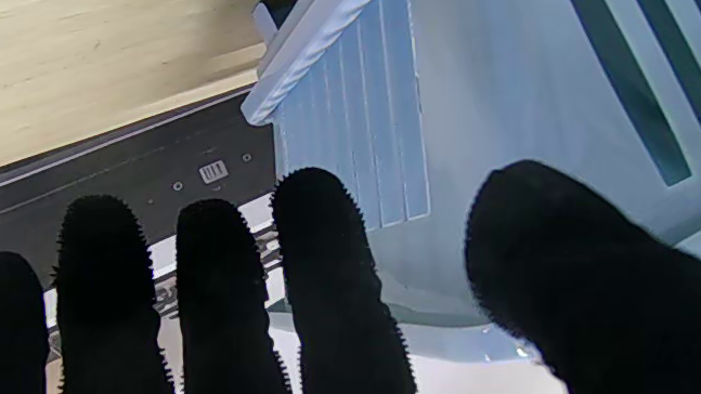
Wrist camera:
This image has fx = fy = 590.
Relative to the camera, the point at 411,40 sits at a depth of 23.3 centimeters.
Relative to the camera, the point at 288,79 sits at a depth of 32.0 centimeters.
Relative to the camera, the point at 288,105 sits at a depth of 35.1 centimeters.
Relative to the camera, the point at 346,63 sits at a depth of 28.3 centimeters.
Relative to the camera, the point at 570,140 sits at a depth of 19.3 centimeters.
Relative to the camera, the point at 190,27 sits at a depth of 37.0 centimeters.
